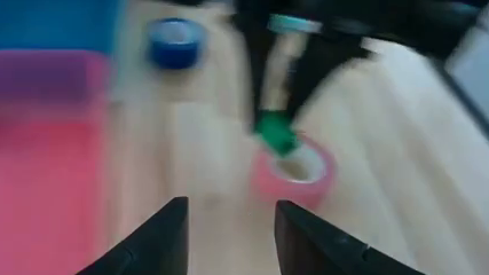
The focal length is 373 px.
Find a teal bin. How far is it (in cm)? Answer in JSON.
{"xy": [1, 9], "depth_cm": 42.4}
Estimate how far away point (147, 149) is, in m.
0.317
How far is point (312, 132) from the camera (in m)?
0.349
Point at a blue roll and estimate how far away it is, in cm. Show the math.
Location: (172, 43)
Edge pixels: (147, 42), (203, 47)
Size in the image = √((203 − 147)² + (47 − 42)²) = 56 px
Real size ≈ 5.8 cm
Depth = focal length × real size / size in the image = 373 × 5.8 / 56 = 38.6 cm
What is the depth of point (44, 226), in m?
0.263
